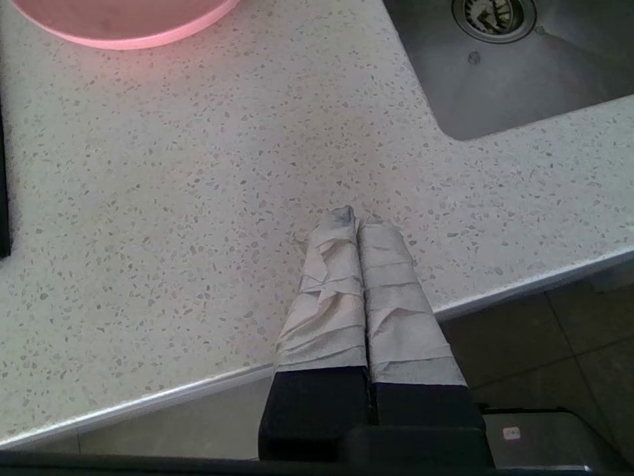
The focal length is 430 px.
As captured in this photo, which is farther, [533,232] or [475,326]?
[475,326]

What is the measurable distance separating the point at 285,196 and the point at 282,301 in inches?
2.61

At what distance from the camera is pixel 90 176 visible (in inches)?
10.85

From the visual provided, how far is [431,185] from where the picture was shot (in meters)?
0.270

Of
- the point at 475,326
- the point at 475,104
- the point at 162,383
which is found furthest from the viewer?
the point at 475,326

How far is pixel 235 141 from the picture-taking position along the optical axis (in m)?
0.285

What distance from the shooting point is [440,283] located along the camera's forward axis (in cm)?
24.6

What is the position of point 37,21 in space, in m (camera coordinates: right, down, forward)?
(-0.196, -0.152, 0.298)

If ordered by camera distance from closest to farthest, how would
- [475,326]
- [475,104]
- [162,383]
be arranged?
[162,383] → [475,104] → [475,326]

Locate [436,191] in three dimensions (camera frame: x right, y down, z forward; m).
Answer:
(0.075, -0.029, 0.268)

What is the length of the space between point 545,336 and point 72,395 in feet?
3.685

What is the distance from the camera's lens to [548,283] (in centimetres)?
25.6

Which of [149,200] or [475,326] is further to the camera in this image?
[475,326]

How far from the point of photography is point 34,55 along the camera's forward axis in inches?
12.44

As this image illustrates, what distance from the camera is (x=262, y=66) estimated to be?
310 mm

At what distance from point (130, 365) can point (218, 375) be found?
50mm

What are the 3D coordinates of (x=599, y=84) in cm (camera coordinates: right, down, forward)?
(37.4, -20.3, 57.3)

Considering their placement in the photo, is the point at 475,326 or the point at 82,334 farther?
the point at 475,326

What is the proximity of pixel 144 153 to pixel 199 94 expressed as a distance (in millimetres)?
58

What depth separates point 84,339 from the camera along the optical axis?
0.777 feet

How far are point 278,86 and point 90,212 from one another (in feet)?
0.494

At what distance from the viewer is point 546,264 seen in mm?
250

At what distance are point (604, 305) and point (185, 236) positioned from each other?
47.61 inches
